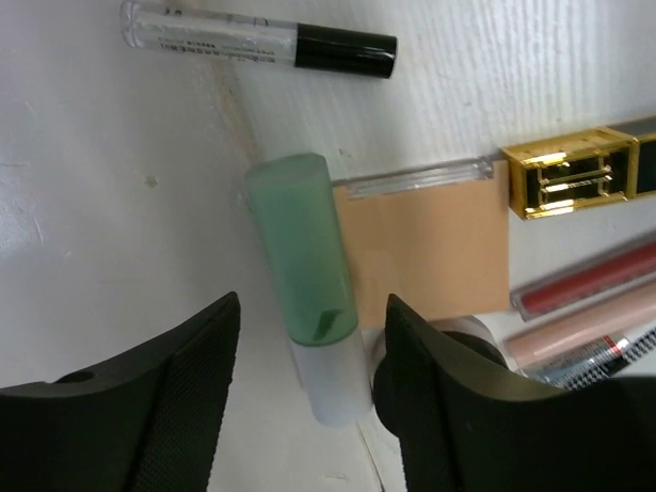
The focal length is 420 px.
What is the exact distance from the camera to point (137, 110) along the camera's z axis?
0.16 metres

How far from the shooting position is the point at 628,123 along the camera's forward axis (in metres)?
0.15

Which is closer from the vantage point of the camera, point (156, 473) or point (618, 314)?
point (156, 473)

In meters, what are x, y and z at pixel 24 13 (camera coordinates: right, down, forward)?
(-0.107, -0.082, 0.148)

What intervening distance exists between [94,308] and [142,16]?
0.13 metres

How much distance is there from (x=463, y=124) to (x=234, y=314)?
0.11 meters

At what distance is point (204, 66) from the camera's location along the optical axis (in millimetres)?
153

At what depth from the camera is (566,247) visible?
6.97 inches

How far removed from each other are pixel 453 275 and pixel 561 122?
72 mm

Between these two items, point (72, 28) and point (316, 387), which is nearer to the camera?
point (72, 28)

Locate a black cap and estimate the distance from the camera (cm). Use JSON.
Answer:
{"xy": [346, 50], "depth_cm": 14.0}

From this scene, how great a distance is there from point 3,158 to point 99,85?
0.179ft

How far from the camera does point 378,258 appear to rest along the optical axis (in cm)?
17.8

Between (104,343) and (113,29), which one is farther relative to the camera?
(104,343)

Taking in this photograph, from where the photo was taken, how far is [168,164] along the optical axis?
16.8 cm

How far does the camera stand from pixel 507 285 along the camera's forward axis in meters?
0.18

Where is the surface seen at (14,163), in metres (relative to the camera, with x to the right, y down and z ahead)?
(-0.129, -0.034, 0.171)

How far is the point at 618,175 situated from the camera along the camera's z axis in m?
0.14

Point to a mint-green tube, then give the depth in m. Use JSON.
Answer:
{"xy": [305, 250], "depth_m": 0.164}
